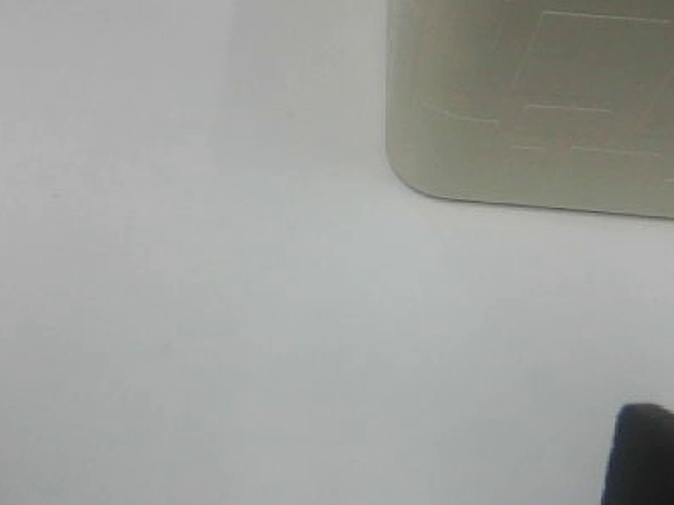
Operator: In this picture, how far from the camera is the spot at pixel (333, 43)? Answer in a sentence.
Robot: The camera is 486mm from the spot at pixel (333, 43).
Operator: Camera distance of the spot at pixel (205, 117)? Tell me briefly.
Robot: Close to 448mm.
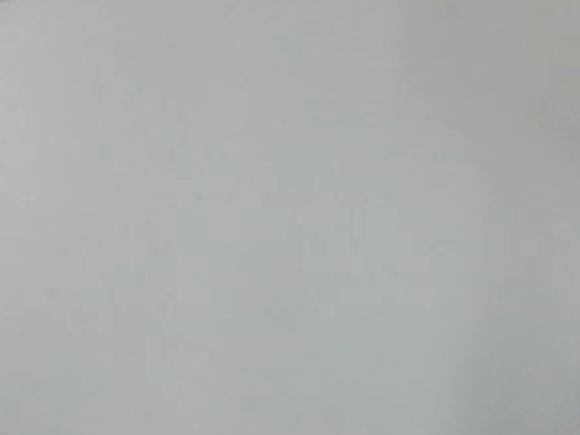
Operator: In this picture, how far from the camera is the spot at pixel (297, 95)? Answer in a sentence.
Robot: The camera is 398mm from the spot at pixel (297, 95).
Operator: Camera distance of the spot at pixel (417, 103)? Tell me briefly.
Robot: Close to 391mm.
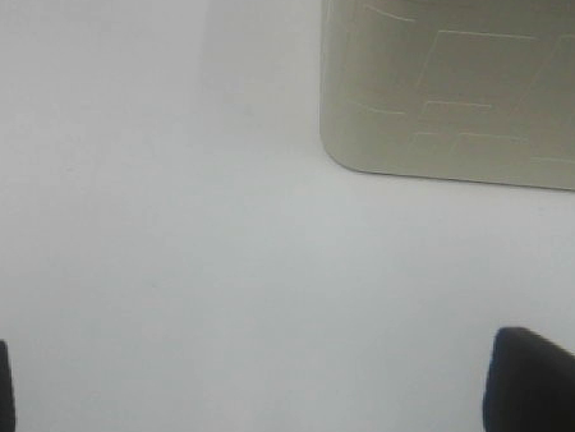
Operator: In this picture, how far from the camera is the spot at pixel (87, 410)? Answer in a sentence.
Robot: The camera is 325mm from the spot at pixel (87, 410).
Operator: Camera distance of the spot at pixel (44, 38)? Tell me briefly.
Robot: Close to 475mm.
